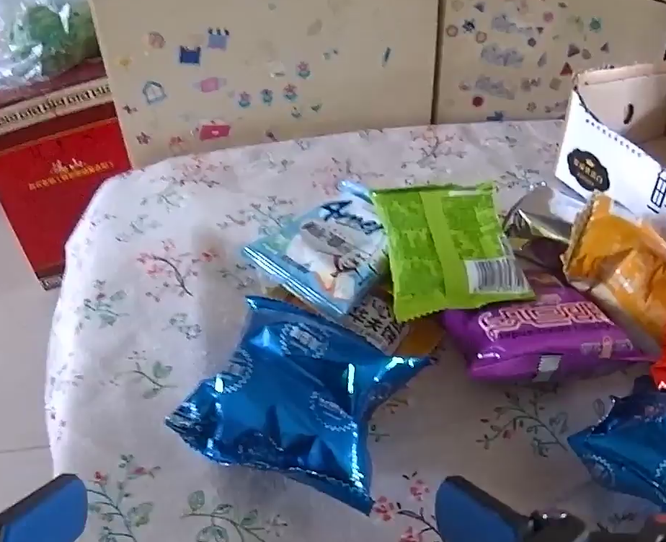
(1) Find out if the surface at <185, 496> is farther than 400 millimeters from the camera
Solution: no
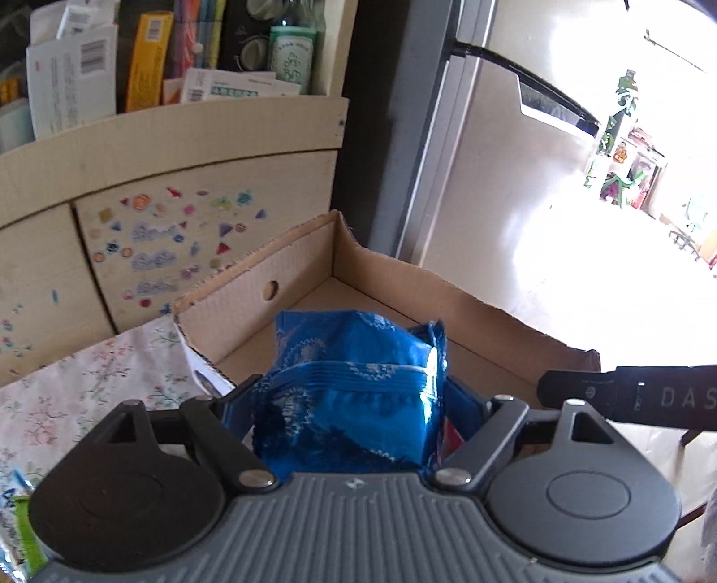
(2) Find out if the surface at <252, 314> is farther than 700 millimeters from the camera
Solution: no
